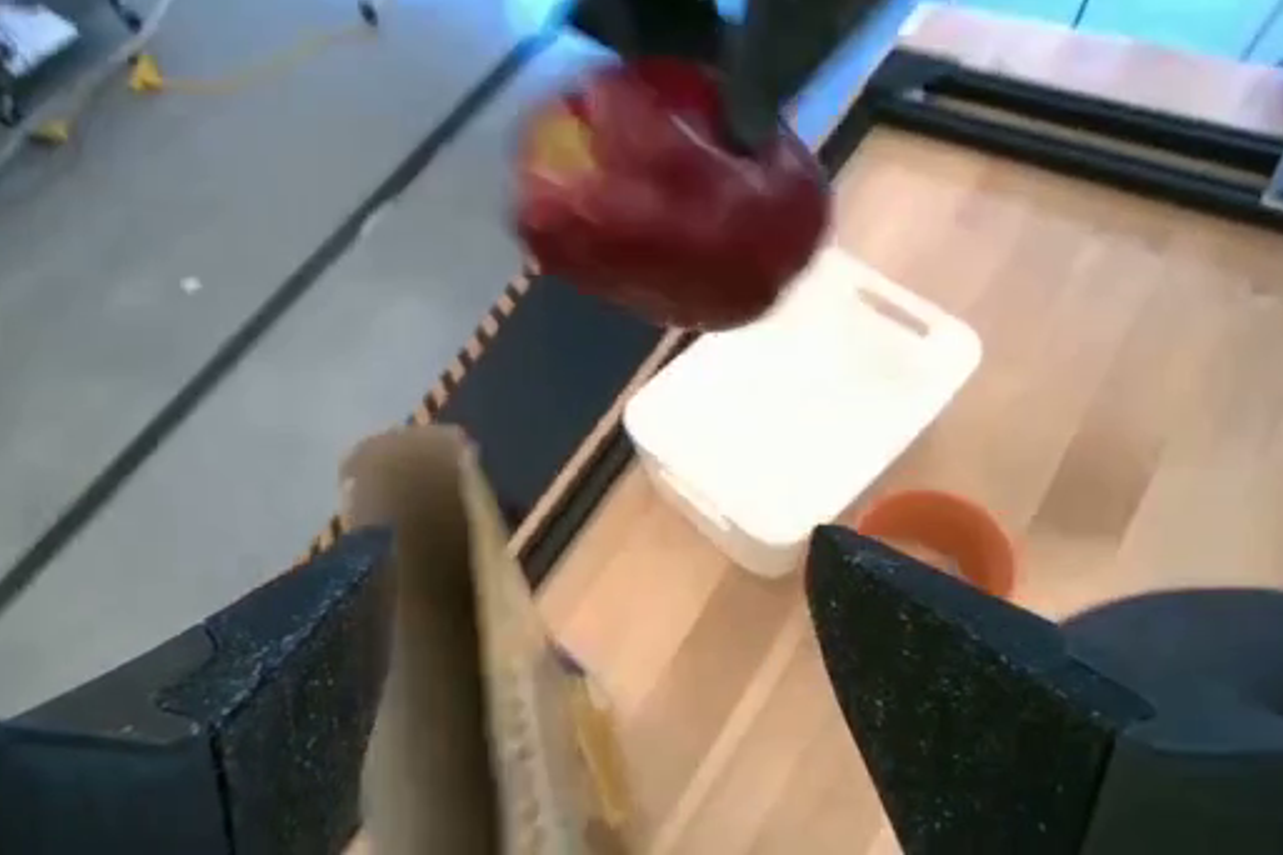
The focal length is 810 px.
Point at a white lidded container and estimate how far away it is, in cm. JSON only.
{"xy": [804, 406], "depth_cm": 52.8}
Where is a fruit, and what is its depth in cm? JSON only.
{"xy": [671, 193], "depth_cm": 20.0}
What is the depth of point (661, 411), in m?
0.517
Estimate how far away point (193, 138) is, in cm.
243.7
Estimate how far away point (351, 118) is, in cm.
234.6
